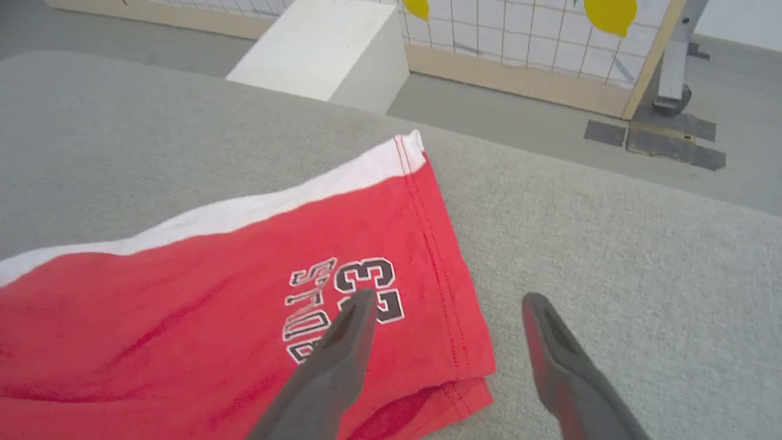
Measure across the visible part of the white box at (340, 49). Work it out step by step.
Physical span ≈ 28.3 cm
Edge pixels: (265, 32), (407, 64)
Apparent span = √((407 − 265)² + (64 − 32)²) = 146 px
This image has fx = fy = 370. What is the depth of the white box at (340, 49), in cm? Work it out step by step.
Depth = focal length × physical span ÷ apparent span = 370 × 28.3 ÷ 146 = 71.7 cm
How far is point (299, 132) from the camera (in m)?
0.278
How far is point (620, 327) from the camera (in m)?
0.189
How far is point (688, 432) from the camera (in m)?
0.165
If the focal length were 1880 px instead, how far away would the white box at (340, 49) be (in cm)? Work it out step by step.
Depth = focal length × physical span ÷ apparent span = 1880 × 28.3 ÷ 146 = 364.4 cm
